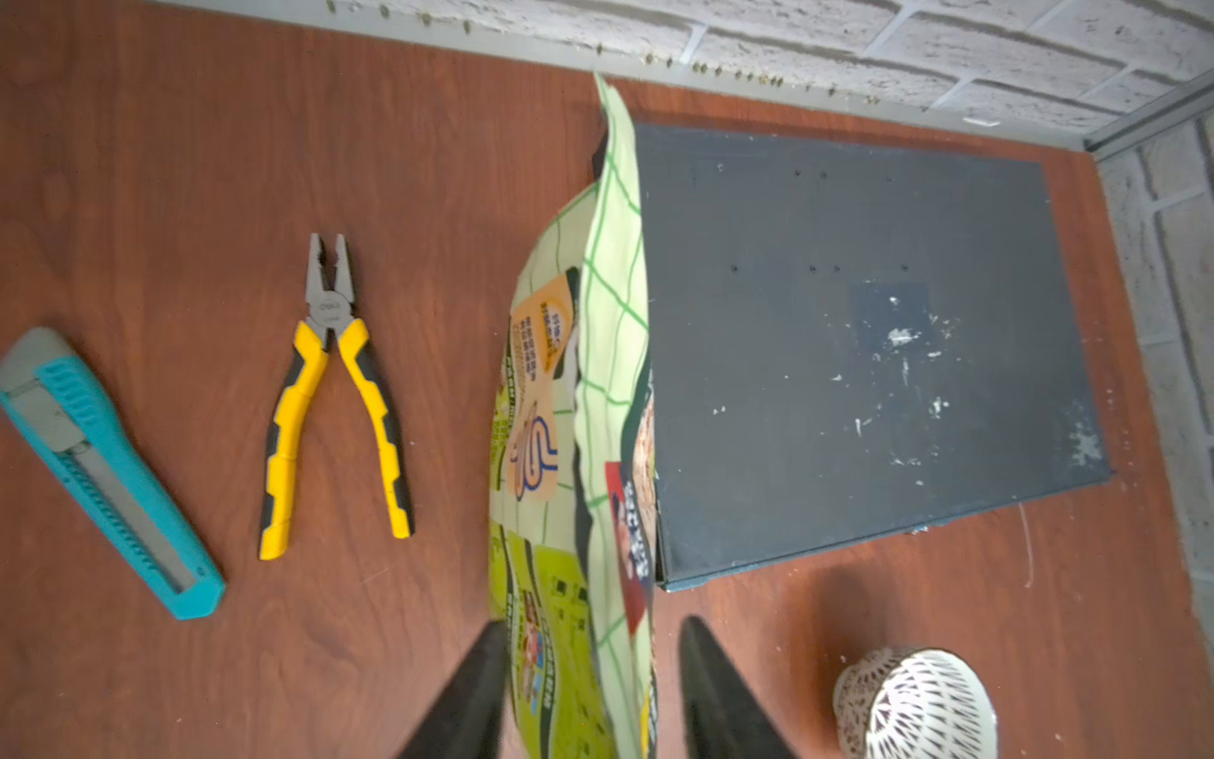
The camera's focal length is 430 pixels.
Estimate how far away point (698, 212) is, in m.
0.29
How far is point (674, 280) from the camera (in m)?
0.28
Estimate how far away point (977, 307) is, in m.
0.35
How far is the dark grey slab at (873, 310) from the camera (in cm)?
31.3
